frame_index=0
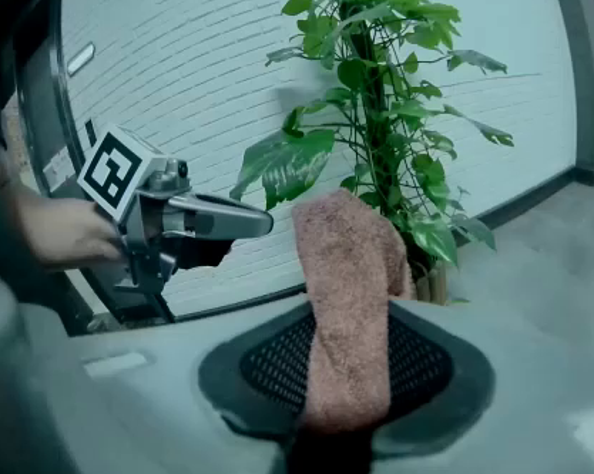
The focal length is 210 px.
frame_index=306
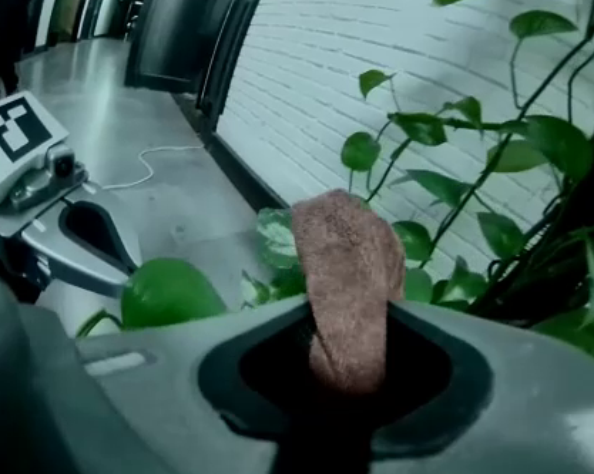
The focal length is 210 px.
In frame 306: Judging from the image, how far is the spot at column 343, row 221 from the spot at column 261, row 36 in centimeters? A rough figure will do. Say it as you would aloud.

one hundred twenty-seven centimetres

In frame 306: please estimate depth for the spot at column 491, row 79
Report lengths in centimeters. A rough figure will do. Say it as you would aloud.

twenty-eight centimetres

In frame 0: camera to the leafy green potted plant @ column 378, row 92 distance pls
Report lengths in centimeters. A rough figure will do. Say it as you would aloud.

fifty-four centimetres

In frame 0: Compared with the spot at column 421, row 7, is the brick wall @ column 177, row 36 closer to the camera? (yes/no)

no

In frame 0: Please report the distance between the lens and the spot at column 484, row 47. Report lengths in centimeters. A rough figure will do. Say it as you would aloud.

sixty centimetres

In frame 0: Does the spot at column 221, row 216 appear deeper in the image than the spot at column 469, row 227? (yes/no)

no

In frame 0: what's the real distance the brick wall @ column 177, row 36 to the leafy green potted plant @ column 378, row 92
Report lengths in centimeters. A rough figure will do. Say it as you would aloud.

one hundred centimetres

